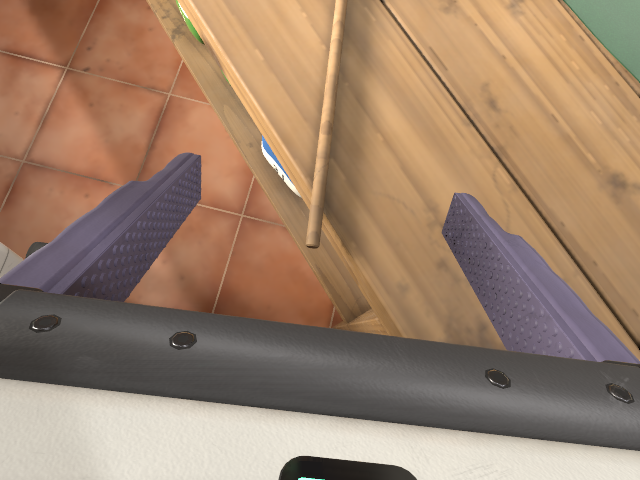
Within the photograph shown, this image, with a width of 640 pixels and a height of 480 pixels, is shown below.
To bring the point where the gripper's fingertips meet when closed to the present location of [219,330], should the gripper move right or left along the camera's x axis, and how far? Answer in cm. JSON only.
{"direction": "left", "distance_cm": 2.2}

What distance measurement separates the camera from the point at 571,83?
0.346m

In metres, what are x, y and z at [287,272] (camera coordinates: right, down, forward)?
(-0.096, 0.096, 1.171)

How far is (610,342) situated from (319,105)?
265 mm

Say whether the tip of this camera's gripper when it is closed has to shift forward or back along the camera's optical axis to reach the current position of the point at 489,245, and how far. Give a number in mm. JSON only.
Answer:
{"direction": "back", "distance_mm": 49}

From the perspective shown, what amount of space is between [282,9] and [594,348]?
0.342 metres

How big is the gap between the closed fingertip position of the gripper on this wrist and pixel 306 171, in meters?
0.104

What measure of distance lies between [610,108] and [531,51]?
0.083 meters

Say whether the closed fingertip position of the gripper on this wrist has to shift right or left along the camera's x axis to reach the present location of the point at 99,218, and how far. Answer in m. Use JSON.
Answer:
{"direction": "left", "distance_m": 0.073}

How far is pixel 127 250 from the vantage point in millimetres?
126

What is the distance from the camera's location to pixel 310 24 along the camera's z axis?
1.110 ft

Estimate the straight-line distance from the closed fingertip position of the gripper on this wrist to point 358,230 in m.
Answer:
0.096

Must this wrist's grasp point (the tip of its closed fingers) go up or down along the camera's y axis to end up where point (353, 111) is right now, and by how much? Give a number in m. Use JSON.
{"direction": "up", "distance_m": 0.081}

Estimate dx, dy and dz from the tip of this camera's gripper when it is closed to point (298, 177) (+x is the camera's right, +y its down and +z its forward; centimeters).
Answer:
(-2.0, -2.6, 10.6)

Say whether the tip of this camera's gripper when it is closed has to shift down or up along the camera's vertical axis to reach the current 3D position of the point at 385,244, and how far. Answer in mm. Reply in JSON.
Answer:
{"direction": "down", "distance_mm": 27}

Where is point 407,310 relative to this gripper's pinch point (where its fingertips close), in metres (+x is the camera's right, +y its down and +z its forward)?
(0.060, 0.074, 0.080)

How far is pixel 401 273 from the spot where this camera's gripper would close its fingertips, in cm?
11.4

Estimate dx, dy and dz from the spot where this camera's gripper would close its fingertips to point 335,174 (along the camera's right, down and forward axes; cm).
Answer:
(0.9, -2.7, 10.0)

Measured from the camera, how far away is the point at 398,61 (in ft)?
1.105

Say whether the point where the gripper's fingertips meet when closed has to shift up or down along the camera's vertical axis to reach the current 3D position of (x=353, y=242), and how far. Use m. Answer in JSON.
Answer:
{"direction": "down", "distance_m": 0.025}
